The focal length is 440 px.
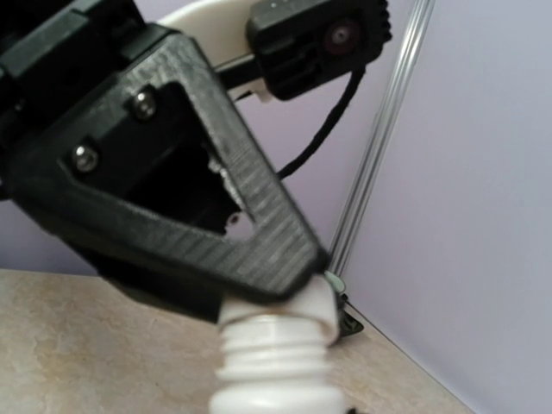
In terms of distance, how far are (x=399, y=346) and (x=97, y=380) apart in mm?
561

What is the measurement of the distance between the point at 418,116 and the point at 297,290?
832 mm

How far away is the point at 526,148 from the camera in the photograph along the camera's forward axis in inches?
25.12

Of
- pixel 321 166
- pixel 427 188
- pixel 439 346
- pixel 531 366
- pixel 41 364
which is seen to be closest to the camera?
pixel 41 364

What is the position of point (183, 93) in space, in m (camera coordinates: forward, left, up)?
(0.113, 0.023, 0.030)

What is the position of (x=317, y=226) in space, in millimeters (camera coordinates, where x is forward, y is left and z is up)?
(936, -99, -41)

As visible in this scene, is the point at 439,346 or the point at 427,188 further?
the point at 427,188

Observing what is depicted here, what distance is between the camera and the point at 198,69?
111mm

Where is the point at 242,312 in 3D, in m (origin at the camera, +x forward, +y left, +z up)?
(0.090, 0.006, -0.022)

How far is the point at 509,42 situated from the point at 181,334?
71.5cm

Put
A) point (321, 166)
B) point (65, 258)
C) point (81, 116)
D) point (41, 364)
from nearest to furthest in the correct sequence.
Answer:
point (81, 116) → point (41, 364) → point (65, 258) → point (321, 166)

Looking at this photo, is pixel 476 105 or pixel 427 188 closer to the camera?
pixel 476 105

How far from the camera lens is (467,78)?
0.752 meters

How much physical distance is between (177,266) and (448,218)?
740 mm

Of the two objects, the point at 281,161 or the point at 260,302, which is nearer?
the point at 260,302

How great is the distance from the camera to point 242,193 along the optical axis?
0.096 meters

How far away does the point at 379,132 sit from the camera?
35.59 inches

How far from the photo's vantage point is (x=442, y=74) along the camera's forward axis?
2.632ft

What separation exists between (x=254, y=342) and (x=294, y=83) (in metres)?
0.104

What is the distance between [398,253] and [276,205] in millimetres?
790

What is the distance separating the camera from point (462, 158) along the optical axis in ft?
2.436

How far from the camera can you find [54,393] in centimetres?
41.3

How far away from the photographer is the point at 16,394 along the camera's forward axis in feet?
1.282
